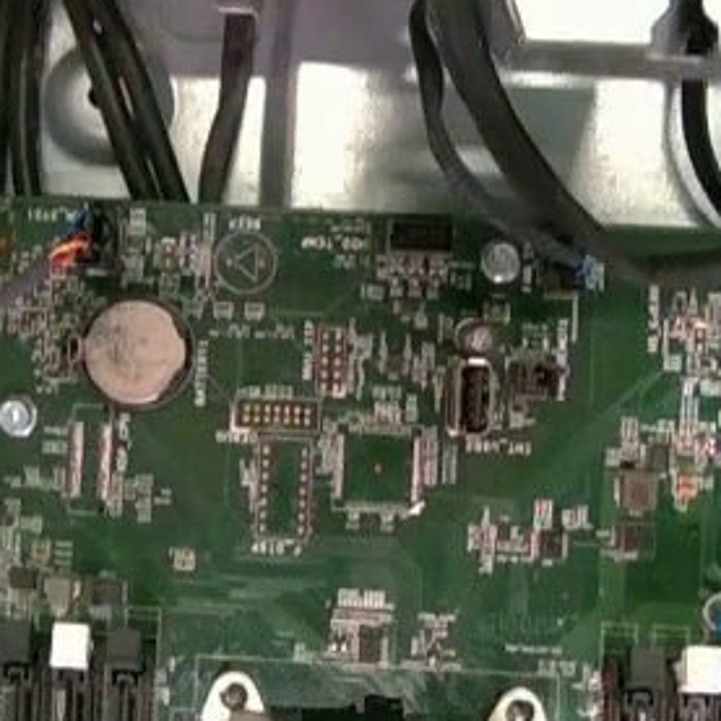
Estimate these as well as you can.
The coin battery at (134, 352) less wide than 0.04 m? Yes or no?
yes
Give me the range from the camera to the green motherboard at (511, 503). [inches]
8.0 in from the camera.
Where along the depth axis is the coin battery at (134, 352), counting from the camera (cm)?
Somewhere near 20.0 cm.
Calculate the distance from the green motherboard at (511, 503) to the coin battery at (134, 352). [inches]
3.1 in or so.
